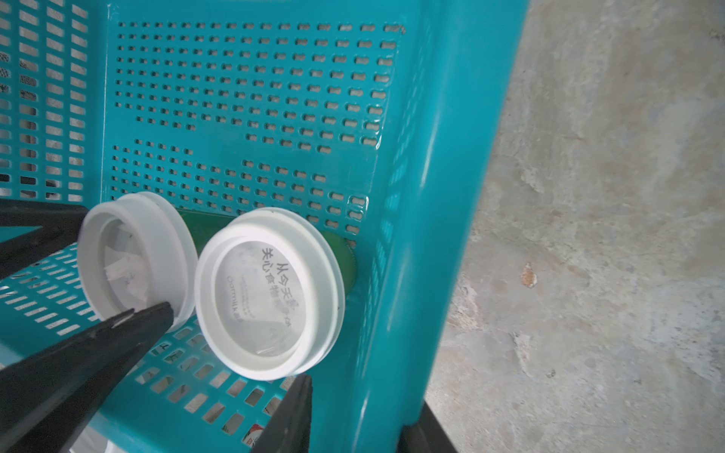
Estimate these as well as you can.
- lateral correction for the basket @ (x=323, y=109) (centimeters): left by 2.2
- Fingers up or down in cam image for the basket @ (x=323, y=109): up
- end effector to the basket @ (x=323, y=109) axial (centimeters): 13.7
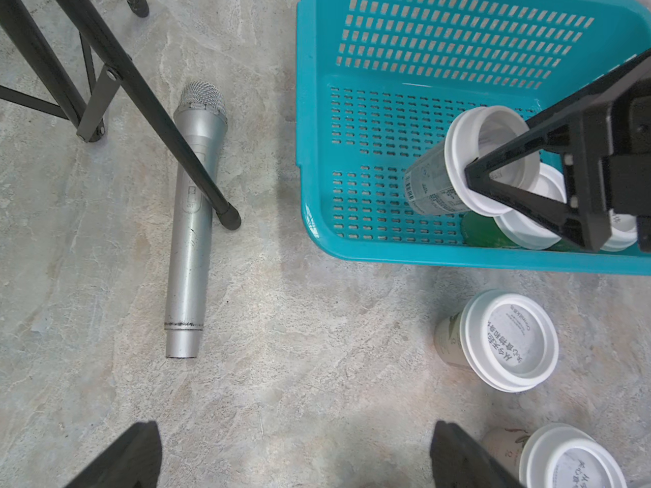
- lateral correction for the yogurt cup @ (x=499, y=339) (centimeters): right by 15.3
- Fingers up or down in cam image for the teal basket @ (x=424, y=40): up
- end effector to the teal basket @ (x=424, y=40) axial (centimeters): 33.7
